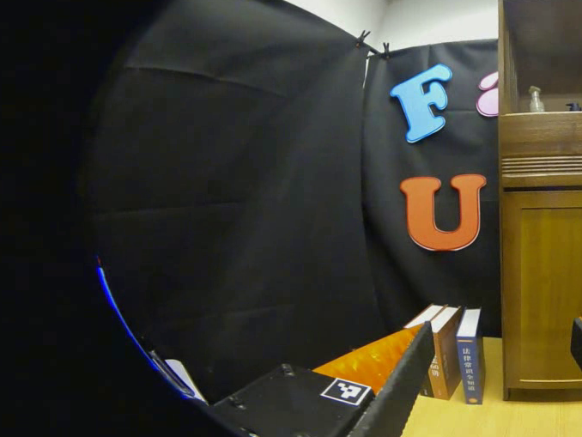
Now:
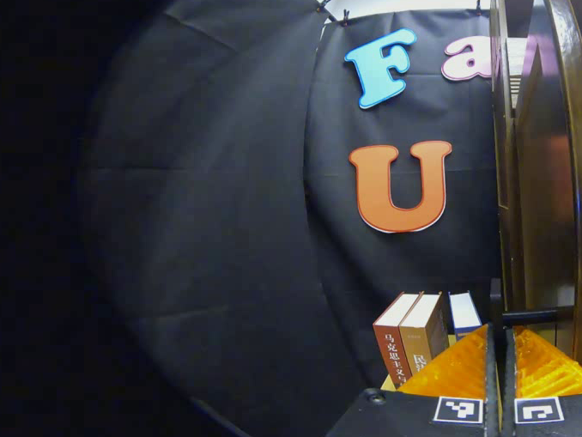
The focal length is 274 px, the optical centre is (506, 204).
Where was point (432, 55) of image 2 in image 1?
[467, 90]
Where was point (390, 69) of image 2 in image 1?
[430, 105]
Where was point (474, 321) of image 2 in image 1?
[472, 332]
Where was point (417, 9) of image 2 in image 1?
[451, 42]
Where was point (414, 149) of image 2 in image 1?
[453, 181]
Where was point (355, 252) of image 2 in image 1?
[404, 265]
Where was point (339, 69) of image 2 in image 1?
[386, 104]
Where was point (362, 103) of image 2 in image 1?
[408, 138]
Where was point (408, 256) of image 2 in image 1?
[447, 270]
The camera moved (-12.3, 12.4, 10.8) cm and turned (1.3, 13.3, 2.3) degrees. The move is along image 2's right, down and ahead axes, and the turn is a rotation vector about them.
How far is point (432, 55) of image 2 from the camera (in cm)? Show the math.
Same point in image 1: (467, 90)
Lens distortion: too large to triangulate
Depth by eye ~ 77.5 cm
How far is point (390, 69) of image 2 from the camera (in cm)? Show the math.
Same point in image 1: (430, 105)
Lens distortion: too large to triangulate
Depth by eye ~ 74.8 cm
